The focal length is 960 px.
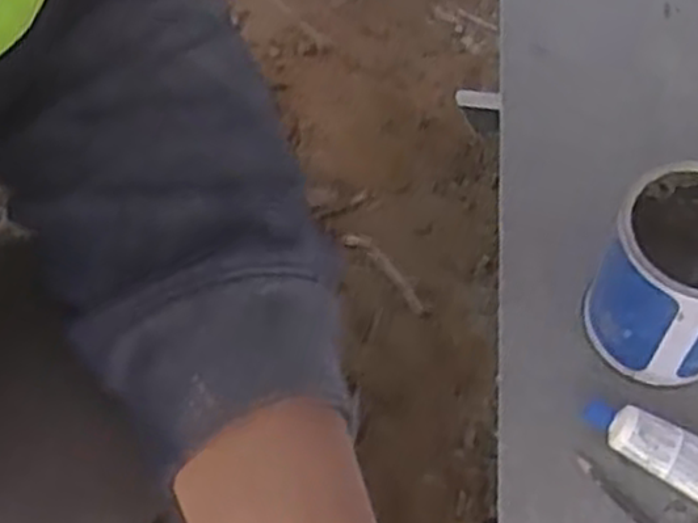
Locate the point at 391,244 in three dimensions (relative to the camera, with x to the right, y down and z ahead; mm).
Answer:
(40, -16, 900)

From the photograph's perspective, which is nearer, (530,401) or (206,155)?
(206,155)

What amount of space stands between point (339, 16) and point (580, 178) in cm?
46.2

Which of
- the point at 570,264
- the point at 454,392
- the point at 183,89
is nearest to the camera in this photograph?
the point at 183,89

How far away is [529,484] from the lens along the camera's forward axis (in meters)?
0.63

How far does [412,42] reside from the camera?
1.07 metres

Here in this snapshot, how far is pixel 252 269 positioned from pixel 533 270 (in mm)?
496

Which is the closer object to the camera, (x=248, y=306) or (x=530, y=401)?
(x=248, y=306)

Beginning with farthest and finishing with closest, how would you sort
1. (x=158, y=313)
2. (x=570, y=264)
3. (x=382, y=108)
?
1. (x=382, y=108)
2. (x=570, y=264)
3. (x=158, y=313)

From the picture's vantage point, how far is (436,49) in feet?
3.48

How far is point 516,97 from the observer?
82.5cm

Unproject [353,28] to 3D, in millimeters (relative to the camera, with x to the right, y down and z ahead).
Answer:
(5, -272, 1108)

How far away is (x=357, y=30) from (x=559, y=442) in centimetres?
62.3

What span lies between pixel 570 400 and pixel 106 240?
0.45 metres

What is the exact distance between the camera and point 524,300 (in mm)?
701

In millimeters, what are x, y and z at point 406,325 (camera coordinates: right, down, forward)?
(51, 57, 860)

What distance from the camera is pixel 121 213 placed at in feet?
0.84

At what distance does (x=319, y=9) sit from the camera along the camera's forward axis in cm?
111.3

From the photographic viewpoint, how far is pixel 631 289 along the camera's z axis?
0.60 m

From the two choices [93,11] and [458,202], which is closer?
[93,11]

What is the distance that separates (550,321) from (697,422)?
120mm

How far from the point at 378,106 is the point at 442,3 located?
17.7 cm

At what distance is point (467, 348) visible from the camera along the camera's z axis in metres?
0.82
